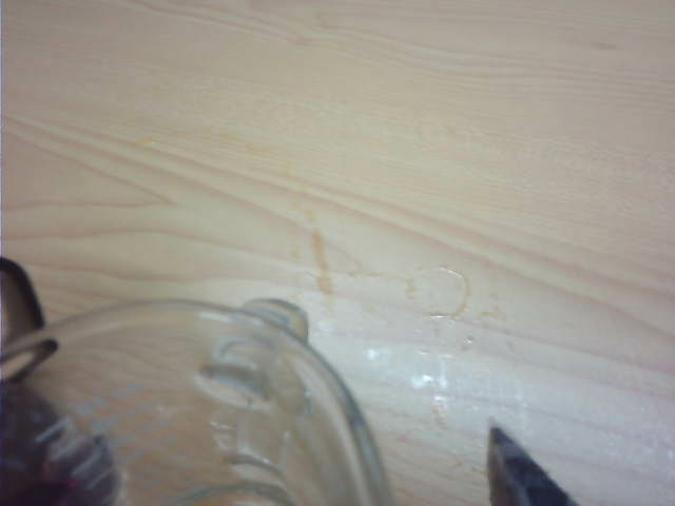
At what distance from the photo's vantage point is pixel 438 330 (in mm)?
153

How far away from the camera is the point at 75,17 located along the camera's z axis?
31.0 centimetres

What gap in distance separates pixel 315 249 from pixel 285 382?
0.05 meters

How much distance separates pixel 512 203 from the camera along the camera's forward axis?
0.19 meters

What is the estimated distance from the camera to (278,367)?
5.66 inches

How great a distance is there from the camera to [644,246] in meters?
0.17

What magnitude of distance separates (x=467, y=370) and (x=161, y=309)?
10.0 cm

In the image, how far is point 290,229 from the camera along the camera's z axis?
0.604 feet

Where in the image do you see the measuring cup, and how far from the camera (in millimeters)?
(211,402), 140 millimeters

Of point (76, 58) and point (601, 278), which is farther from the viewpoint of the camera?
point (76, 58)

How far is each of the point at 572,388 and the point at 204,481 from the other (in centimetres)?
10.6

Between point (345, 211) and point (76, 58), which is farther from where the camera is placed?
point (76, 58)

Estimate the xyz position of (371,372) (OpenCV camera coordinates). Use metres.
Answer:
(0.009, 0.037, 0.145)

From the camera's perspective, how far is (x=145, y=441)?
13.3 cm

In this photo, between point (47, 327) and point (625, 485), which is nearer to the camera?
point (625, 485)

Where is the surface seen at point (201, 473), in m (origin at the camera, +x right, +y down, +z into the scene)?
(-0.037, 0.059, 0.127)

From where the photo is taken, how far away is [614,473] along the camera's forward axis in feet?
0.41

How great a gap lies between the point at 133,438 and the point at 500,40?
0.858 ft
